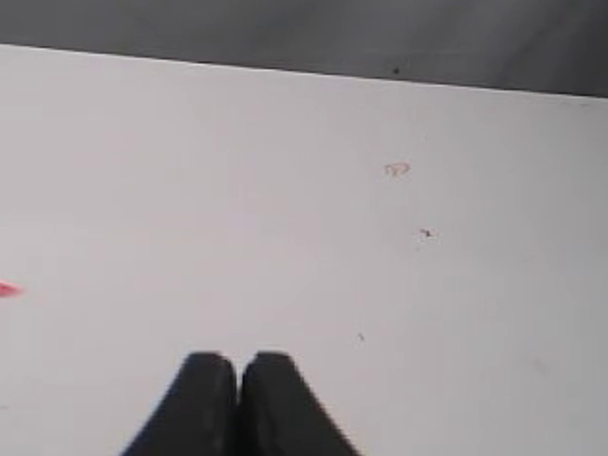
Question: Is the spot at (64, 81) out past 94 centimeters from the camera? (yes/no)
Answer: no

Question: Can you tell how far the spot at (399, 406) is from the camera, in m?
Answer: approximately 0.416 meters

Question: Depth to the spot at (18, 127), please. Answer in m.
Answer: approximately 0.586 meters

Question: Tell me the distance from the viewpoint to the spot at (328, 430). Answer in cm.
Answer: approximately 9.6 centimeters

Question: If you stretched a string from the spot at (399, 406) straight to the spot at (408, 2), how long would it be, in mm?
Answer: approximately 621 millimeters

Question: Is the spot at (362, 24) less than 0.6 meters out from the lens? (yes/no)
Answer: no

